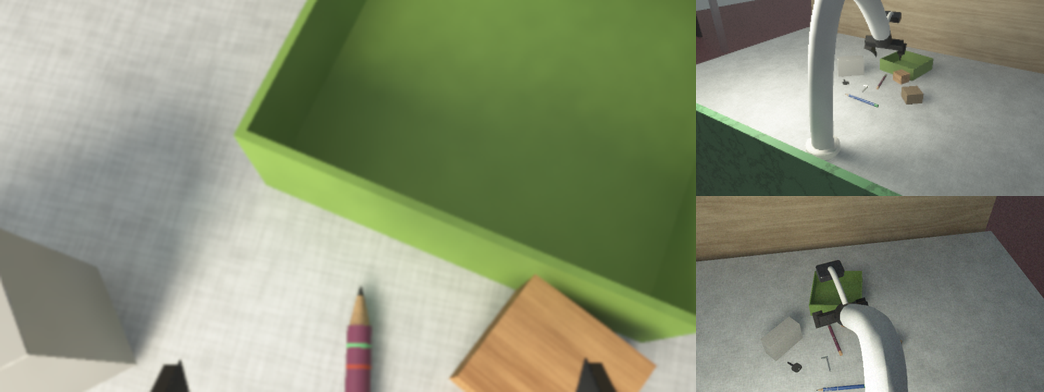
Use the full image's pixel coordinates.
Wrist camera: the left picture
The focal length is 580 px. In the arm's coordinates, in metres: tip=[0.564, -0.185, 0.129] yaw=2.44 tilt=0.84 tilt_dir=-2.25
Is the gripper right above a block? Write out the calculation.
Block: pixel (546, 370)
Where the gripper would land if lowered straight down: (390, 383)
Gap right in the picture ≈ 0.053 m
Gap up in the picture ≈ 0.004 m
Picture right, in the arm's axes = (cos(yaw), sin(yaw)) = (cos(2.44), sin(2.44)) = (-0.764, 0.645)
Picture up, in the arm's axes = (-sin(yaw), cos(yaw)) = (-0.645, -0.764)
Move = gap right * picture right + gap up * picture up = 0.053 * (-0.764, 0.645) + 0.004 * (-0.645, -0.764) = (-0.043, 0.031) m
New position = tip + move = (0.564, -0.185) + (-0.043, 0.031) = (0.521, -0.154) m
Distance to move = sqrt((-0.043)^2 + 0.031^2) = 0.053 m
Lined up (within 0.02 m)? 0.053 >= 0.02, so no
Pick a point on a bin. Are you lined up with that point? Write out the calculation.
Bin: pixel (544, 90)
Where the gripper would land if lowered straight down: (390, 383)
Gap right in the picture ≈ 0.069 m
Gap up in the picture ≈ 0.125 m
Picture right, in the arm's axes = (cos(yaw), sin(yaw)) = (cos(2.44), sin(2.44)) = (-0.764, 0.645)
Picture up, in the arm's axes = (-sin(yaw), cos(yaw)) = (-0.645, -0.764)
Move = gap right * picture right + gap up * picture up = 0.069 * (-0.764, 0.645) + 0.125 * (-0.645, -0.764) = (-0.133, -0.051) m
New position = tip + move = (0.564, -0.185) + (-0.133, -0.051) = (0.431, -0.236) m
Distance to move = sqrt((-0.133)^2 + (-0.051)^2) = 0.142 m
Lined up (within 0.02 m)? 0.142 >= 0.02, so no
